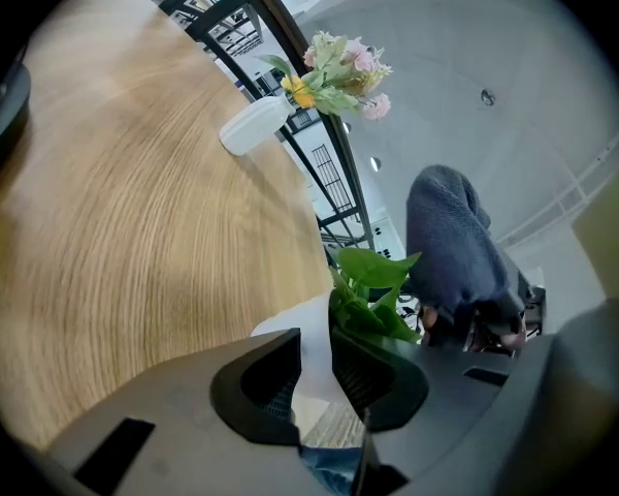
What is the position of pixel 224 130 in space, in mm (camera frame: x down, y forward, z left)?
(-190, 201, 138)

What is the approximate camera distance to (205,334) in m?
0.109

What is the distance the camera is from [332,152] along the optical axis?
22.419 ft

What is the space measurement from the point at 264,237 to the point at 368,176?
22.834ft

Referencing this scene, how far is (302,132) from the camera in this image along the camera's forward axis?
676.4cm

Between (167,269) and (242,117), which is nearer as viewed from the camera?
(167,269)

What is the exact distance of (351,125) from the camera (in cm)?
582.5

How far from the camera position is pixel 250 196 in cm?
24.6

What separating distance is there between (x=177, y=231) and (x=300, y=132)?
8797mm

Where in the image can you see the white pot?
(307, 317)

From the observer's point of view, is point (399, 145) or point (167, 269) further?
point (399, 145)

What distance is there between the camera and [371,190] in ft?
19.620

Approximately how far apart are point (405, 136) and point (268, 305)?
5.344 metres

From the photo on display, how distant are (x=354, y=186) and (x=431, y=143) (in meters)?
3.689

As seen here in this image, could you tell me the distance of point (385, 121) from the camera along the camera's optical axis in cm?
381.9

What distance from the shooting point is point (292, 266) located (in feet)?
0.989

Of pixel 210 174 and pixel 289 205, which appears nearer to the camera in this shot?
pixel 210 174

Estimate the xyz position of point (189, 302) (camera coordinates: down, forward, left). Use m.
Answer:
(0.045, 0.108, 0.101)
